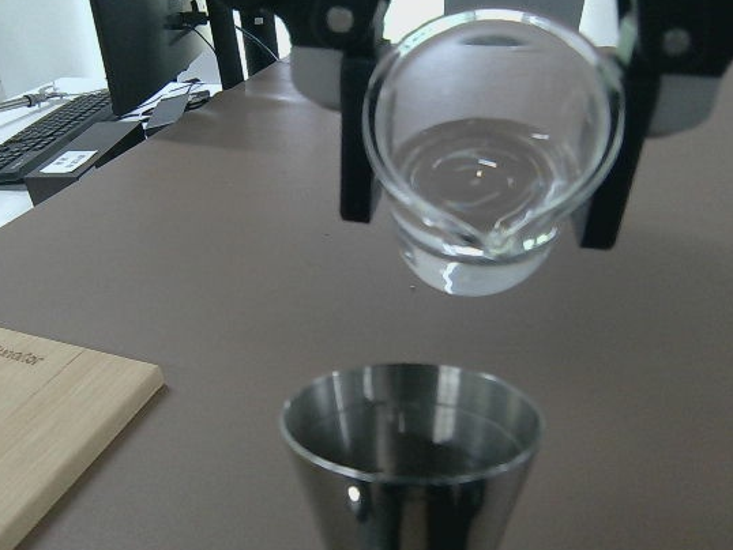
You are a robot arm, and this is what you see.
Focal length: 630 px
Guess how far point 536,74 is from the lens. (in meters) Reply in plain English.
Its depth is about 0.127 m.
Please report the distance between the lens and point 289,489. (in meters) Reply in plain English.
Roughly 0.359 m.
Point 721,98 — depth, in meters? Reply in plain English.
Its depth is about 0.899 m.
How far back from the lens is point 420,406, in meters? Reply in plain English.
Point 420,406 sits about 0.125 m away.
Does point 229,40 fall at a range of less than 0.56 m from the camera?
no
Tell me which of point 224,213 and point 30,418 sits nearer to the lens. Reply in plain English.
I'd say point 30,418.
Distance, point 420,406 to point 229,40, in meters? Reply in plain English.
1.062 m or so.
